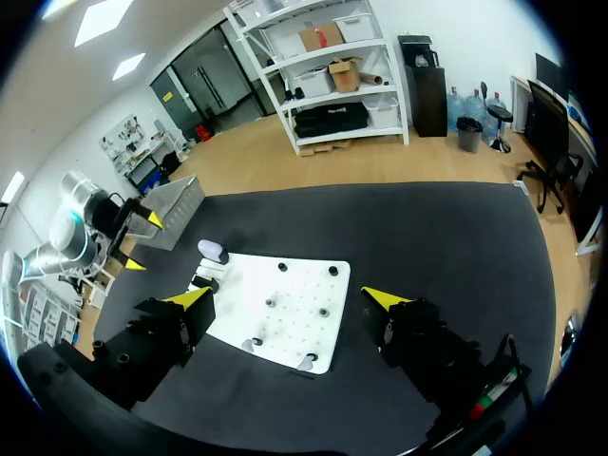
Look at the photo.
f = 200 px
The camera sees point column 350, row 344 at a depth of 20 cm.
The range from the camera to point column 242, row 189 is 205 cm.
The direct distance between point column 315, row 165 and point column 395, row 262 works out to 169 cm.
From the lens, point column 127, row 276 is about 49 cm away.
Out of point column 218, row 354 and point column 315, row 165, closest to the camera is point column 218, row 354.
